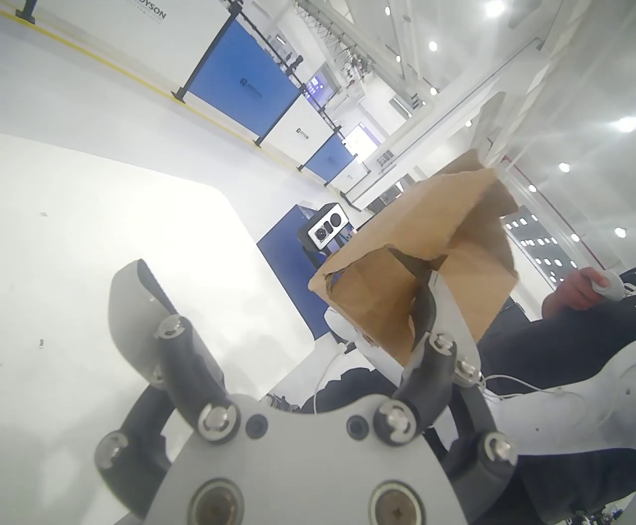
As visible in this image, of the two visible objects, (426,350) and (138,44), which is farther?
(138,44)

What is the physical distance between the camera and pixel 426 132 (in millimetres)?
5544

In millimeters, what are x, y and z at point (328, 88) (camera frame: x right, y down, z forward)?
(484, -4256, 5683)

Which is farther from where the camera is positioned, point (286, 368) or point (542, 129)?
point (542, 129)

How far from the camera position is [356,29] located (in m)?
5.16

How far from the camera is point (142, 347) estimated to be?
0.08 metres

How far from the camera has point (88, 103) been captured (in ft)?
5.23

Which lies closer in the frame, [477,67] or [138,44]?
[138,44]

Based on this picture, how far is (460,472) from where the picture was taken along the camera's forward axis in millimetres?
63

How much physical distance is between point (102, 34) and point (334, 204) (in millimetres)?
3292

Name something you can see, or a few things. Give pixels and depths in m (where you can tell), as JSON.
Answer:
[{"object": "carton", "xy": [461, 223]}, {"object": "table", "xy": [99, 209], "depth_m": 0.416}]

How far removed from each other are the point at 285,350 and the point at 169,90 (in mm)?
3480

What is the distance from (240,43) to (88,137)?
7.287 feet

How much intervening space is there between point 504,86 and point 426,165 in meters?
2.55

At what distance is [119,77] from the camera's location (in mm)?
2103

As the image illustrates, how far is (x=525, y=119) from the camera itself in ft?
17.87

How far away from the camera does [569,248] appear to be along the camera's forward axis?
536.2cm

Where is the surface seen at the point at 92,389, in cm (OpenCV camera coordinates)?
(-25.8, 15.1, 26.4)
